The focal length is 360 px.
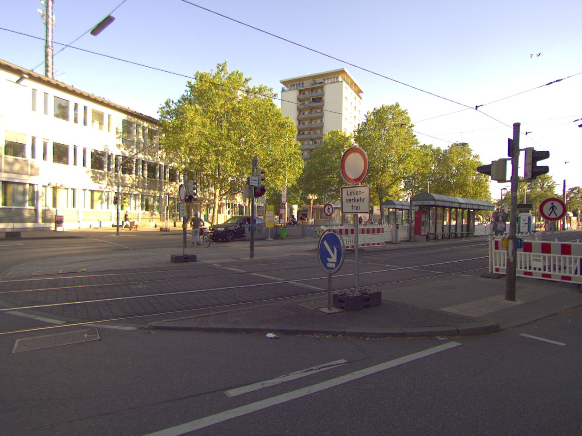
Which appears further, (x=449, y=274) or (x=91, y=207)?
(x=91, y=207)

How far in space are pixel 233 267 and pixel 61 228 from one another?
23901 mm

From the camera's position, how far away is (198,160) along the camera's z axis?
36350mm

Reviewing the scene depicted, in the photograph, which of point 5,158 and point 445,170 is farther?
point 445,170

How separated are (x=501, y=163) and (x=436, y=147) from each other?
78.4 m

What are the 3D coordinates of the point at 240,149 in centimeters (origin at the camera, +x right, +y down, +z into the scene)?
(-602, -773, 4195)

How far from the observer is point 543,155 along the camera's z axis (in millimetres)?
6875

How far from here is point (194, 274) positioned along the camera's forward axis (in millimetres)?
9466

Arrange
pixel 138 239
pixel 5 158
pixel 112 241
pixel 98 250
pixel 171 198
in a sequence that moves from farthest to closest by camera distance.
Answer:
pixel 171 198, pixel 5 158, pixel 138 239, pixel 112 241, pixel 98 250

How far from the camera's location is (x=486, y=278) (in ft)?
30.7

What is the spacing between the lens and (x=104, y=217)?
3516cm

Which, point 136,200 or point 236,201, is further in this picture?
point 236,201

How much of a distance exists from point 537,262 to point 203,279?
433 inches

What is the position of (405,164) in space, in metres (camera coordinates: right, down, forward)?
(17.51, -7.83, 55.62)

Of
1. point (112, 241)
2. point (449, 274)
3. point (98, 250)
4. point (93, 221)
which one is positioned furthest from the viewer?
point (93, 221)

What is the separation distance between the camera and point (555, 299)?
7023 millimetres

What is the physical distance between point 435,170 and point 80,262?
80743mm

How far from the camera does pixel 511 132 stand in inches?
281

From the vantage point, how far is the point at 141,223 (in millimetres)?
37491

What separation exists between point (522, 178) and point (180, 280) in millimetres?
7495

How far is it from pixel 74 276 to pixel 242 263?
4854 millimetres

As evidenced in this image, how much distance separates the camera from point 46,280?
8020 mm

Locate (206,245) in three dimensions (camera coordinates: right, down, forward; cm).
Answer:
(-425, 133, 1765)
